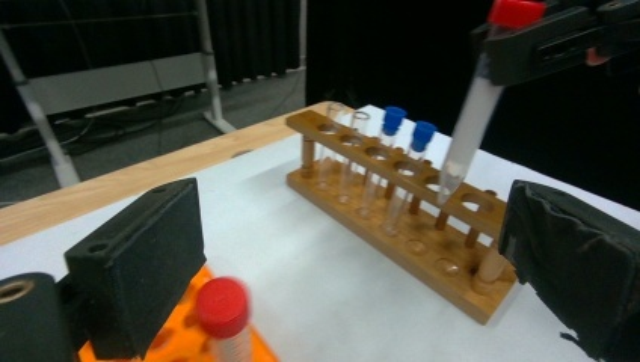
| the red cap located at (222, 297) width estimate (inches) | 0.7 |
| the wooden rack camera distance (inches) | 11.3 |
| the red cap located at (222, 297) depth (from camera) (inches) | 4.8 |
